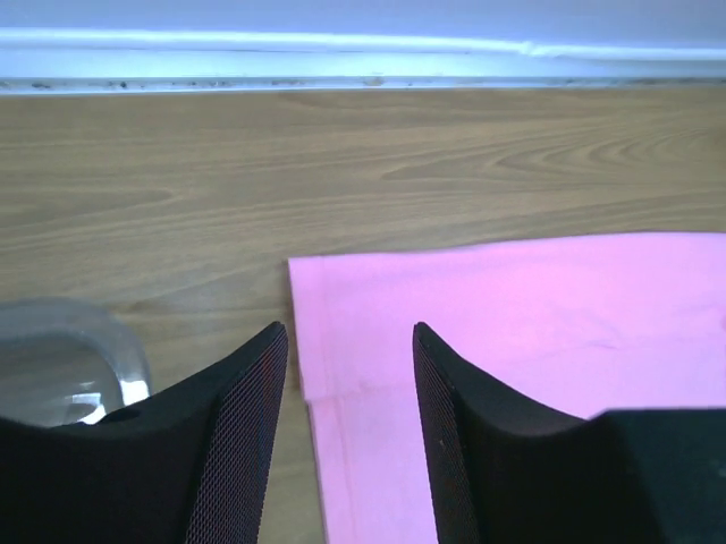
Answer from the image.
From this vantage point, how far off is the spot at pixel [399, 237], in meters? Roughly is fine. Somewhere near 0.33 meters.
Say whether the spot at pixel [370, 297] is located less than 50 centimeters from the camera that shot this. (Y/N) Y
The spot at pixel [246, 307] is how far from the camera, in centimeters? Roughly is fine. Maybe 30 centimeters.
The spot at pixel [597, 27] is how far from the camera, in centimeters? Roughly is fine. 39 centimeters or so.
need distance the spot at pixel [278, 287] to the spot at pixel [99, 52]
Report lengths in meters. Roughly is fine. Roughly 0.20 meters in a straight line.
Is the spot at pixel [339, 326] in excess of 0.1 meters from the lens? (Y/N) Y
